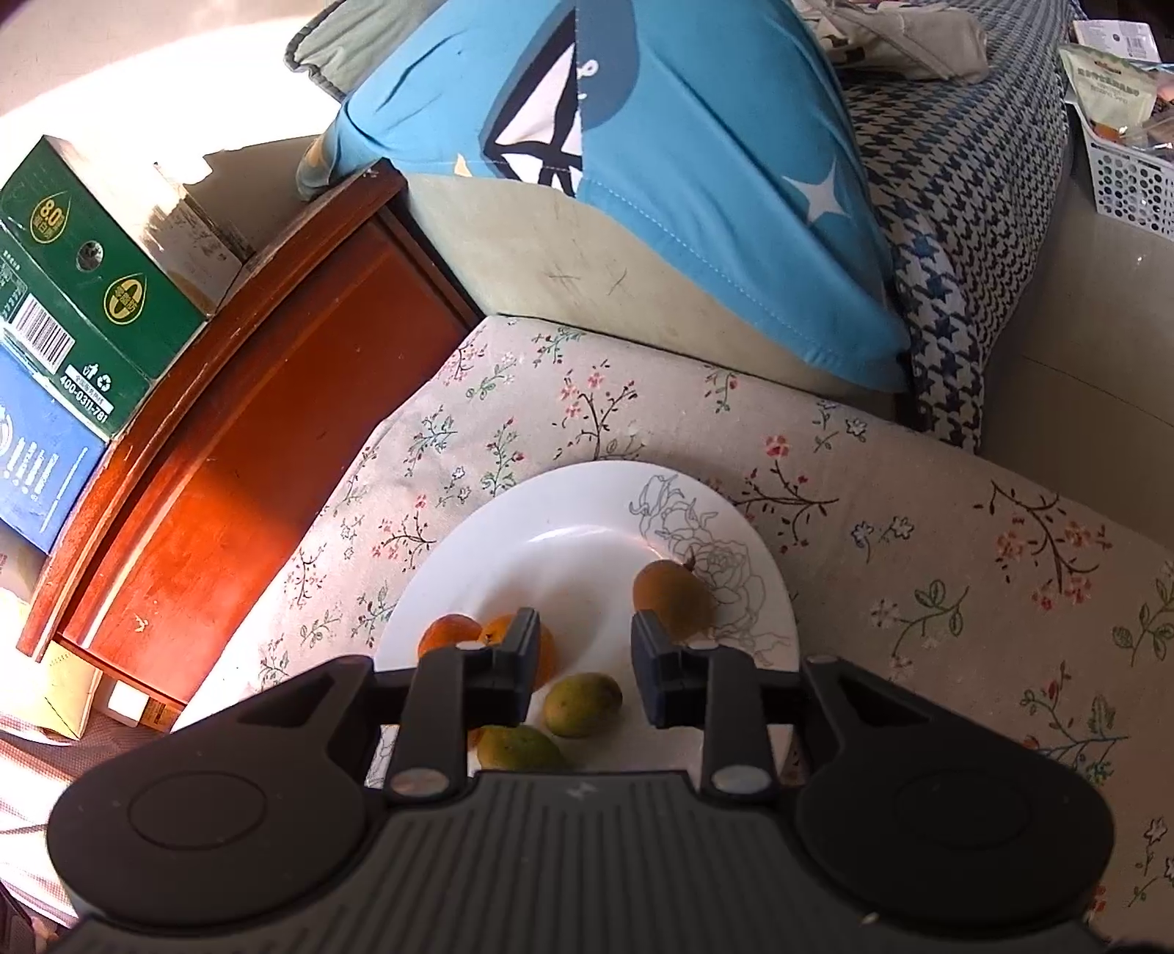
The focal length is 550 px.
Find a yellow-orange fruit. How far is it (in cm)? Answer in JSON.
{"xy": [671, 598], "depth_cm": 18.6}
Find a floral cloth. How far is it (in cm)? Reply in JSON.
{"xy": [916, 558], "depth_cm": 16.5}
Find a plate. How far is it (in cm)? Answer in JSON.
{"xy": [587, 514], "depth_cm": 24.6}
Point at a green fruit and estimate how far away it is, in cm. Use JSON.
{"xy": [582, 704], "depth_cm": 18.5}
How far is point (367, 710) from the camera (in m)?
0.08
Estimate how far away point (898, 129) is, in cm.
24.6
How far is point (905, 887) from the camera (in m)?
0.04
